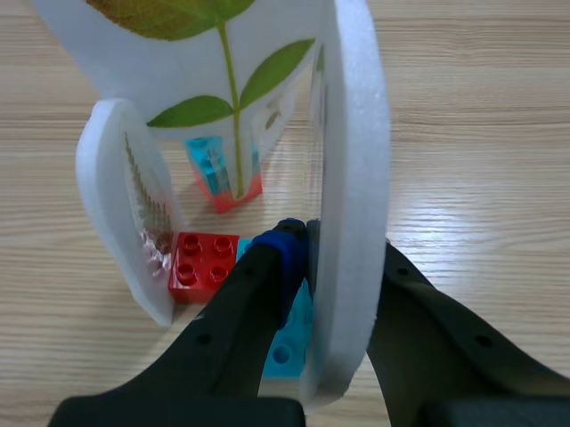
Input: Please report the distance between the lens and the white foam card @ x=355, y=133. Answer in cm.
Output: 6.0 cm
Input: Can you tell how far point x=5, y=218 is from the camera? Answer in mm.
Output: 223 mm
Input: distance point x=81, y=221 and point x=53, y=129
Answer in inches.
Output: 3.7 in
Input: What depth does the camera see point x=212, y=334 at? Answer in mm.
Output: 87 mm
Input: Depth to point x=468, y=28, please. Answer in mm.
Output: 316 mm
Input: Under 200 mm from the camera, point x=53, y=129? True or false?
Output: False
